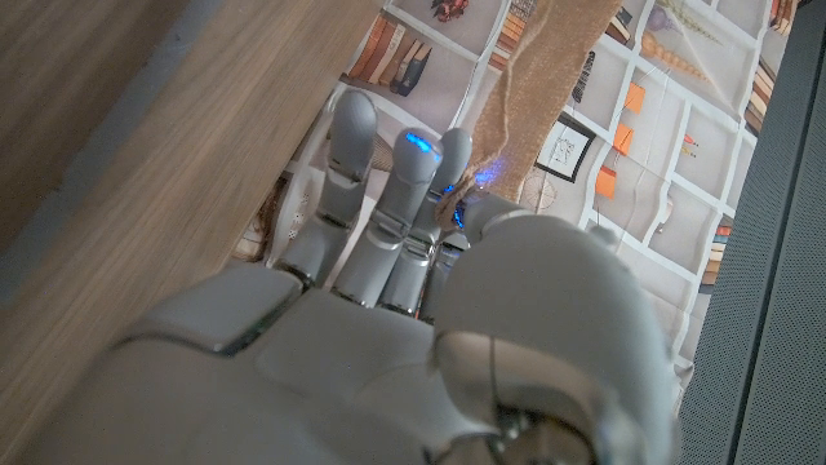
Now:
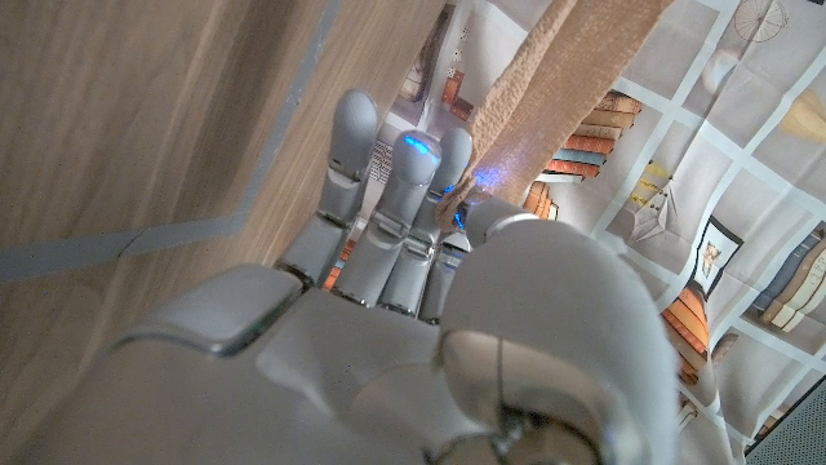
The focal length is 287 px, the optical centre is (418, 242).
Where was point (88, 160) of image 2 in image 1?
out of view
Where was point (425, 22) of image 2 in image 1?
[254, 194]
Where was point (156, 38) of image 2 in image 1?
out of view
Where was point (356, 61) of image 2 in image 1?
[118, 272]
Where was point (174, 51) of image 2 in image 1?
out of view
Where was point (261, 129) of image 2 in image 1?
out of view
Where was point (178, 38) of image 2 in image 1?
out of view
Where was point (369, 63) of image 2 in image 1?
[152, 262]
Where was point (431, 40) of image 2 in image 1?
[270, 203]
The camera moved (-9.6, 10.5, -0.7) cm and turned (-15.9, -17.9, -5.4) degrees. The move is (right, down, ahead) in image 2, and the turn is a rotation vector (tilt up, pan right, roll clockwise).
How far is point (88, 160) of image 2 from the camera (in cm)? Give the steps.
Match in image 1: out of view, so can't triangulate
Depth ≈ 13.1 cm
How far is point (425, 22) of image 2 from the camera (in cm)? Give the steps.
Match in image 1: (254, 194)
Lens distortion: small, but non-square pixels can throw off triangulation
Depth ≈ 41.7 cm
